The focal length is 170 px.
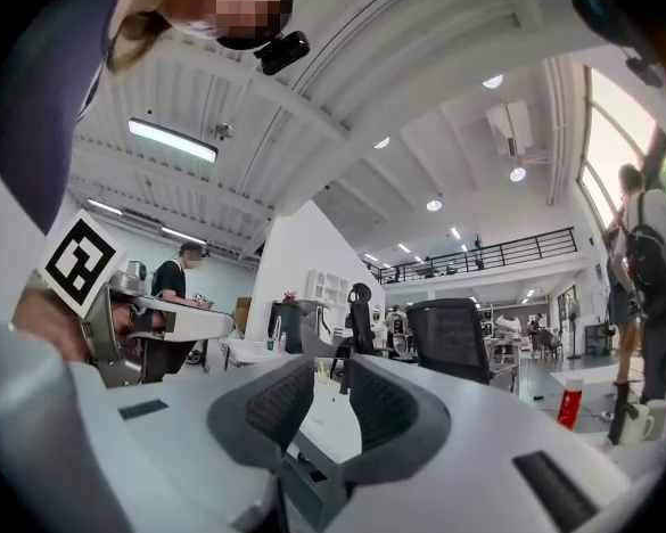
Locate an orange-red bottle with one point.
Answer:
[570, 403]

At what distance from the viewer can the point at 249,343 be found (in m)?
1.631

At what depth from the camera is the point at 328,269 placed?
12.722 feet

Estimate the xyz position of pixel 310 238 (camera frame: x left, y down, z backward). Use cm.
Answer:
(49.6, -60.8, -369.3)

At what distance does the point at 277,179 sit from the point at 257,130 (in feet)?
2.493

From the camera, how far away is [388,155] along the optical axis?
452.1 centimetres

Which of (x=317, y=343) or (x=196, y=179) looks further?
(x=196, y=179)

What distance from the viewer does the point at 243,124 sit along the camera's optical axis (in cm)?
140.1

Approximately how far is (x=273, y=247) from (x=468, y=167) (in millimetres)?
6072

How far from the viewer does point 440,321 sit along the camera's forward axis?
754 millimetres

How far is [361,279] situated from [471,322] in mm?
3929

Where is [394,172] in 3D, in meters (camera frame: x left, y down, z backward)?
(-2.003, -3.076, -5.058)

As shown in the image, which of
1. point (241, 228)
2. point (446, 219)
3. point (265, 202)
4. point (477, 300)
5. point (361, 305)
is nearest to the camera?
point (361, 305)

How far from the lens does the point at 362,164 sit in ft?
16.109

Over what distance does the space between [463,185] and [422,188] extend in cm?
144.3

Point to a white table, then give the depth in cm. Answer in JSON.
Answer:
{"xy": [330, 423], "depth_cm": 49.4}

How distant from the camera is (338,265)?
4.097 metres

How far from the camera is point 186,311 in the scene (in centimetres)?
13.0

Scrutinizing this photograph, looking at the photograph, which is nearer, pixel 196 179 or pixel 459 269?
pixel 196 179
